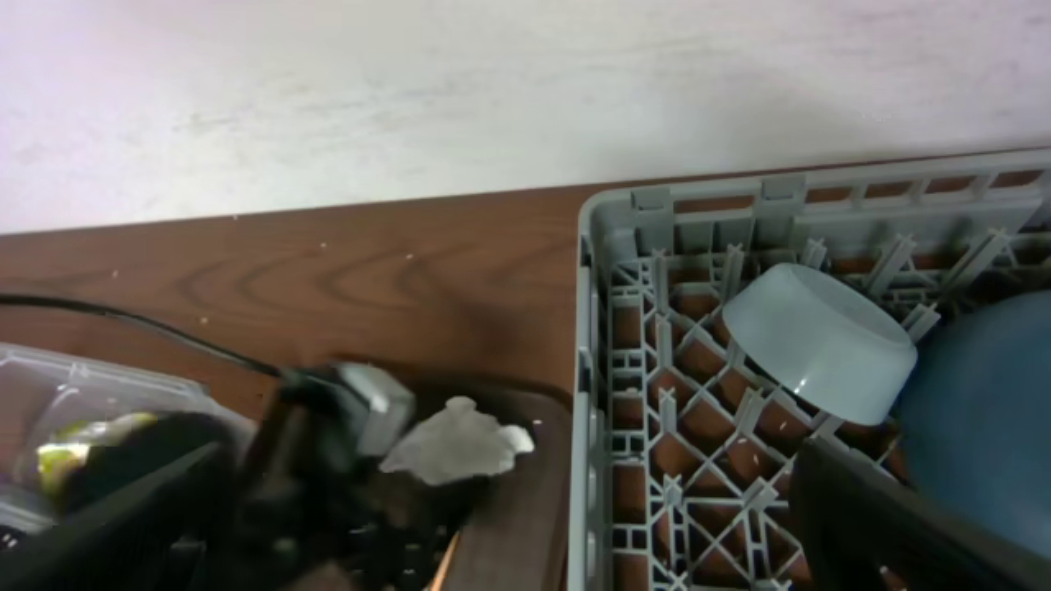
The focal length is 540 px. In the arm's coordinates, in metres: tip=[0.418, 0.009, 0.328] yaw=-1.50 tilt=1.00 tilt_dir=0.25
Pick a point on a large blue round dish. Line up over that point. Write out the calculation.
Large blue round dish: pixel (976, 394)
Going straight down, the gripper lands at: (645, 584)
Offset right in the image ≈ 0.198 m
Offset up in the image ≈ 0.088 m
Image right, in the arm's axes = (cos(yaw), sin(yaw)) = (cos(-1.50), sin(-1.50)) = (0.071, -0.997)
Image up, in the arm's axes = (-sin(yaw), cos(yaw)) = (0.997, 0.071)
Move = offset right · image right + offset up · image up = 0.198 · (0.071, -0.997) + 0.088 · (0.997, 0.071) = (0.102, -0.191) m
Target = tip + move = (0.418, 0.009) + (0.102, -0.191) = (0.520, -0.182) m
Distance to move = √(0.102² + (-0.191)²) = 0.217 m
Lined up to begin with (within 0.02 m)? 0.217 ≥ 0.02, so no
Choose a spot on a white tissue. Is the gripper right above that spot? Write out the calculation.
White tissue: pixel (457, 445)
Going straight down, the gripper lands at: (645, 584)
Offset right in the image ≈ -0.136 m
Offset up in the image ≈ 0.098 m
Image right, in the arm's axes = (cos(yaw), sin(yaw)) = (cos(-1.50), sin(-1.50)) = (0.071, -0.997)
Image up, in the arm's axes = (-sin(yaw), cos(yaw)) = (0.997, 0.071)
Move = offset right · image right + offset up · image up = -0.136 · (0.071, -0.997) + 0.098 · (0.997, 0.071) = (0.088, 0.143) m
Target = tip + move = (0.418, 0.009) + (0.088, 0.143) = (0.506, 0.152) m
Distance to move = √(0.088² + 0.143²) = 0.168 m
Lined up (within 0.02 m)? 0.168 ≥ 0.02, so no
